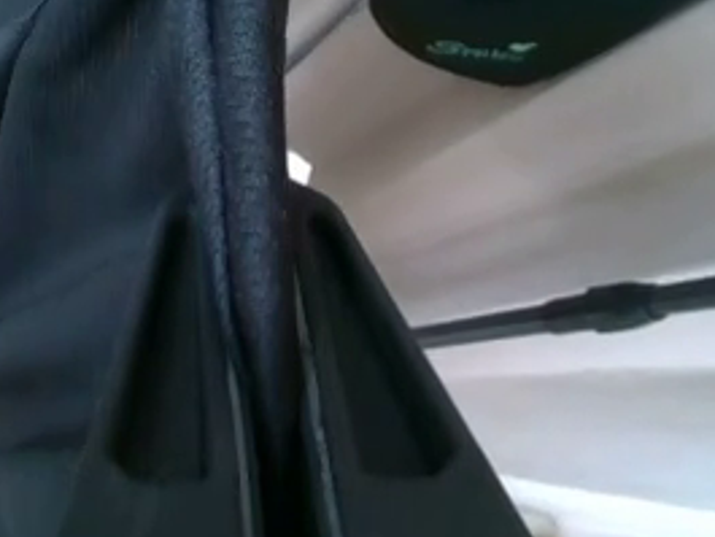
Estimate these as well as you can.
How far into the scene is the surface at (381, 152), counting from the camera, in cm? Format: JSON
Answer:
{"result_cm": 116.1}
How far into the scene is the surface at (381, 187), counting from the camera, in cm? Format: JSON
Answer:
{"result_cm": 114.3}
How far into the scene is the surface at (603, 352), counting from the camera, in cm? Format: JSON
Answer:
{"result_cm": 101.7}
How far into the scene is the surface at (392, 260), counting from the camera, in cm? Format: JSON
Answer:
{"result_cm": 129.5}
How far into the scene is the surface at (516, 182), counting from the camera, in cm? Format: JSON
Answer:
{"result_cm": 101.3}
